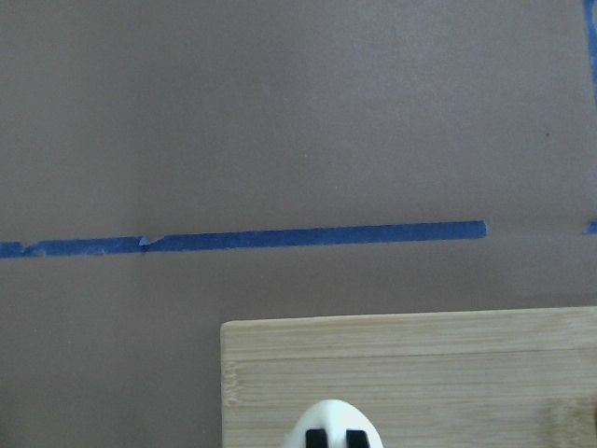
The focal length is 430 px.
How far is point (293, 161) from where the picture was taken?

That's 25.8 centimetres.

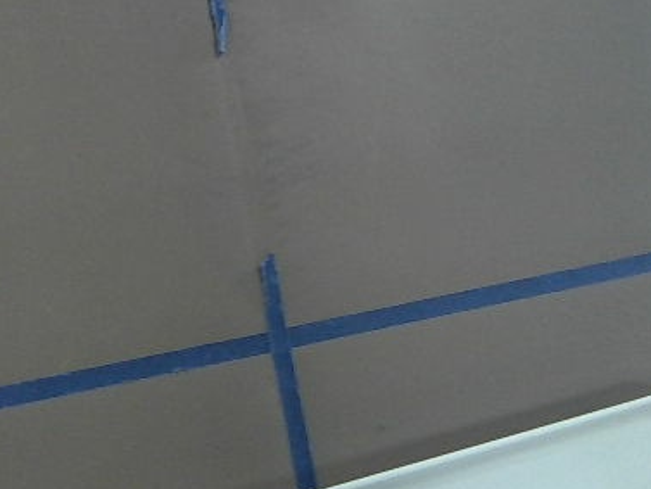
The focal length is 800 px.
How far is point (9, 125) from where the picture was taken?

That's 36.9 centimetres.

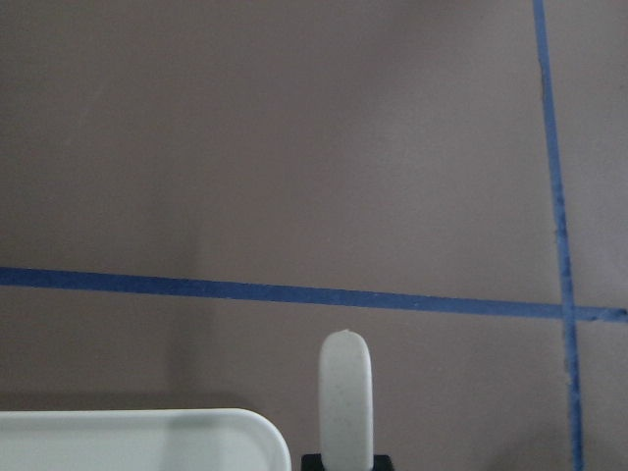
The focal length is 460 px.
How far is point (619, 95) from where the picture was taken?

That's 37.1 centimetres.

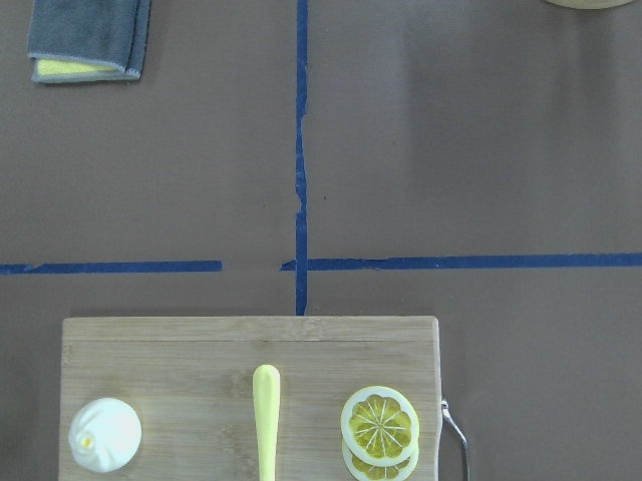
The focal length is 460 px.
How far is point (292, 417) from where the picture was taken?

That's 37.1 centimetres.

